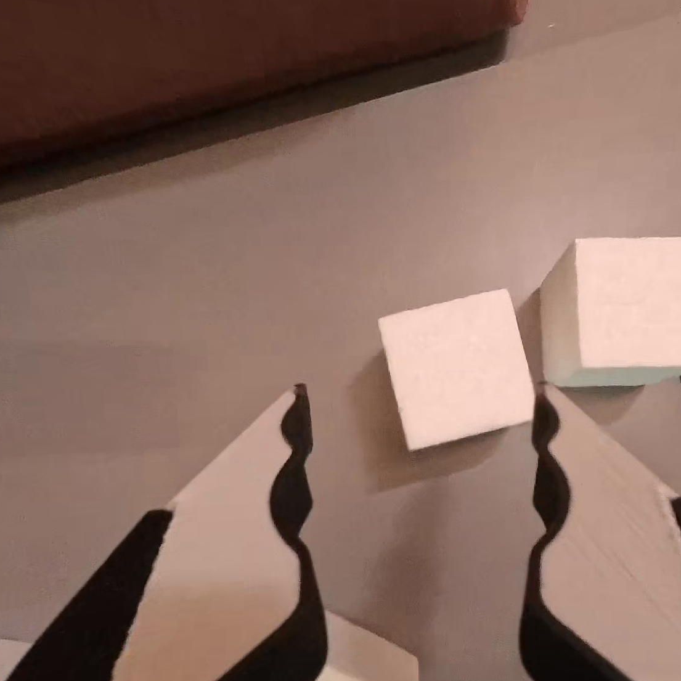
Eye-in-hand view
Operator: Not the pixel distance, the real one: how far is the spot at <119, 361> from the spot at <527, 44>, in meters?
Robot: I get 0.274m.
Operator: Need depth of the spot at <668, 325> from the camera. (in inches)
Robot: It's about 6.6in away.
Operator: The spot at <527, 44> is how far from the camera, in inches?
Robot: Roughly 11.9in.
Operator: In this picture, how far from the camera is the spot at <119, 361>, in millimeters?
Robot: 245mm from the camera.
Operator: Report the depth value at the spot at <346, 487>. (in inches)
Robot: That's 8.6in.
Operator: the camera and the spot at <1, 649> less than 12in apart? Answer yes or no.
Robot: yes
